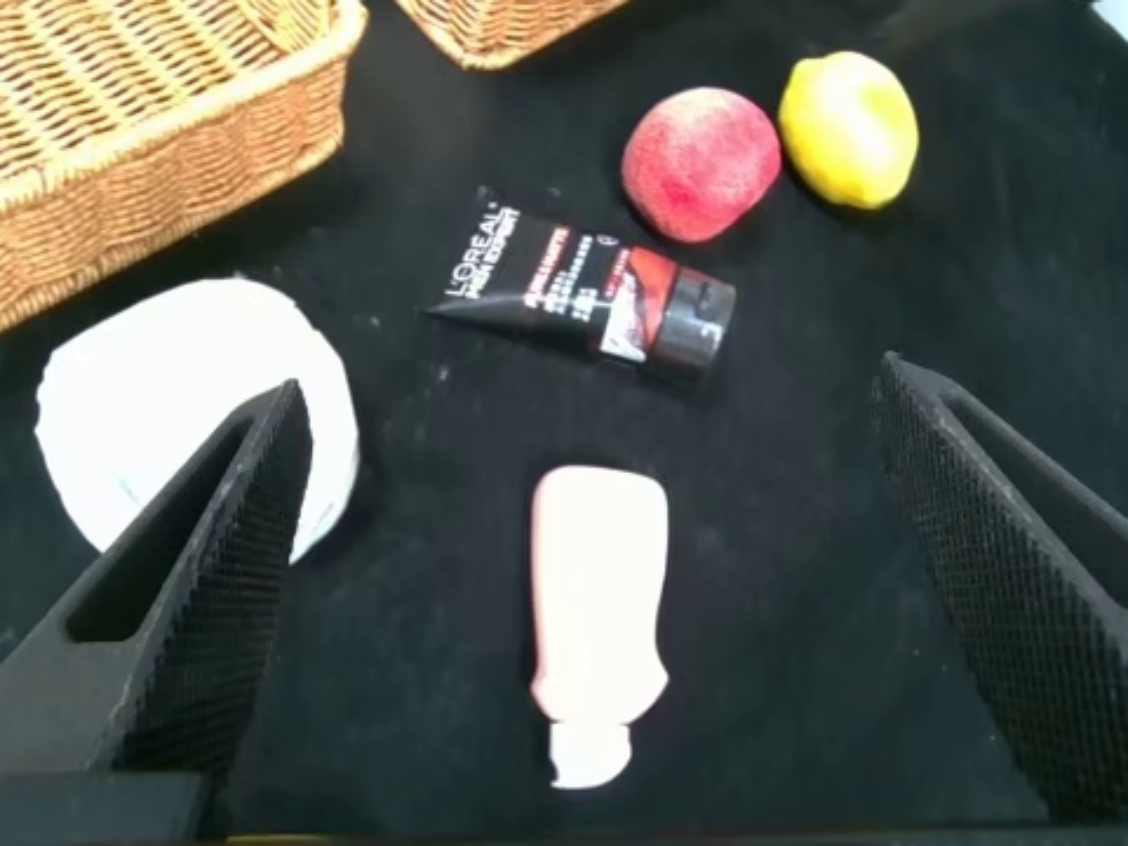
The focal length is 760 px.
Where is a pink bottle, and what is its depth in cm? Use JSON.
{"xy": [598, 586], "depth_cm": 28.1}
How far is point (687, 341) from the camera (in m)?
0.320
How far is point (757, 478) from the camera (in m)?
0.356
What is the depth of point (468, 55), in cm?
38.2
